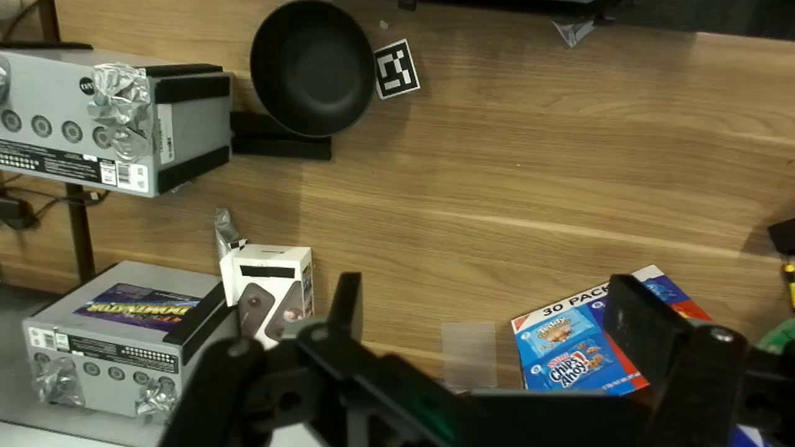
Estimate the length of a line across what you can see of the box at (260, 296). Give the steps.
Actual span ≈ 14.3 cm
Opposite edges: (227, 298), (313, 293)
Span in the image = √((313 − 227)² + (298 − 293)²) = 86 px
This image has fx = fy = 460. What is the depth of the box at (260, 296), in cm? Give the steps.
Depth = focal length × actual span / span in the image = 460 × 14.3 / 86 = 76.5 cm
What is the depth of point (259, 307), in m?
0.77
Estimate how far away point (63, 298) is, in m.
0.70
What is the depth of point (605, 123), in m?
0.64
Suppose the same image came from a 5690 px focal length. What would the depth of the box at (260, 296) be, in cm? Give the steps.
Depth = focal length × actual span / span in the image = 5690 × 14.3 / 86 = 946.1 cm
